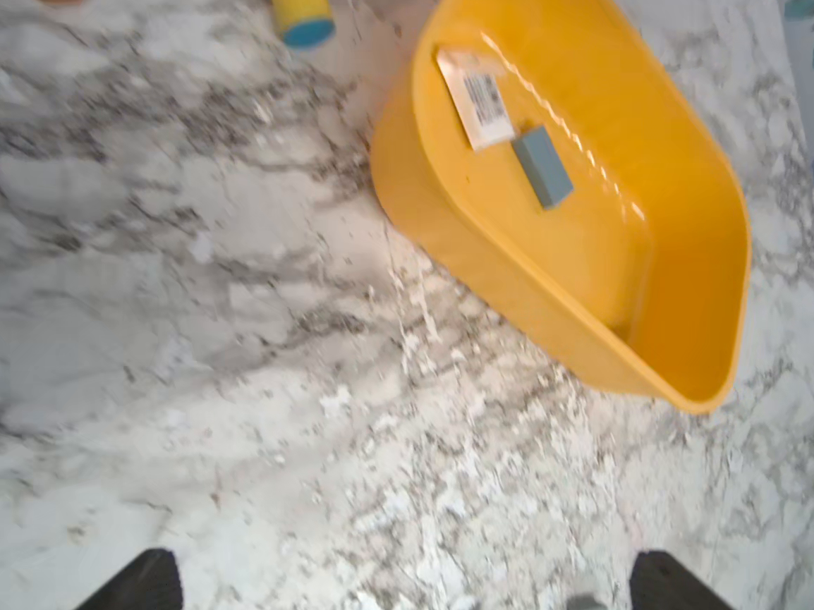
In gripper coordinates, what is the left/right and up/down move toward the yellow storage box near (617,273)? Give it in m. It's 0.153 meters right and 0.047 meters down in the gripper's frame.
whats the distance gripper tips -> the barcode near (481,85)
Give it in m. Close to 0.253 meters.
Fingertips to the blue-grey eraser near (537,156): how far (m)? About 0.254 meters.
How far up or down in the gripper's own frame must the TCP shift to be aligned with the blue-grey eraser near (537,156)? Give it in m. The up/down offset of the blue-grey eraser near (537,156) from the tool axis, in the tool frame, is 0.030 meters up.
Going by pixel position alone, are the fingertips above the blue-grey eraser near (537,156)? No.
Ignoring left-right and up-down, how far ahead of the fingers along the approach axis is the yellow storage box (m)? Roughly 0.245 meters ahead of the tips.
